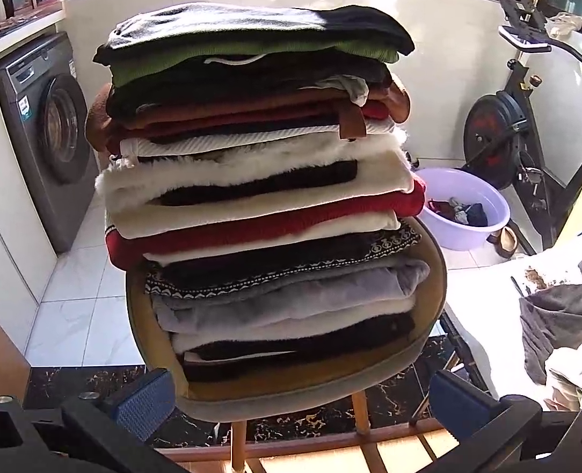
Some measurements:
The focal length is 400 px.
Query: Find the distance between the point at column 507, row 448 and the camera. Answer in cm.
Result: 6.6 cm
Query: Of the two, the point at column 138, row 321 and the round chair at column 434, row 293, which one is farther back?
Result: The round chair at column 434, row 293
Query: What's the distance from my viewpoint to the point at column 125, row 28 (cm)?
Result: 49.4 cm
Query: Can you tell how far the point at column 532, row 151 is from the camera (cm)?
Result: 143.6 cm
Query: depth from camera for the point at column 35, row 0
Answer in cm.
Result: 135.2 cm
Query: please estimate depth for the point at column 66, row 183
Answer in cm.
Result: 150.0 cm
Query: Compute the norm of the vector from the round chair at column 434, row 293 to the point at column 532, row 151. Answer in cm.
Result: 117.5 cm
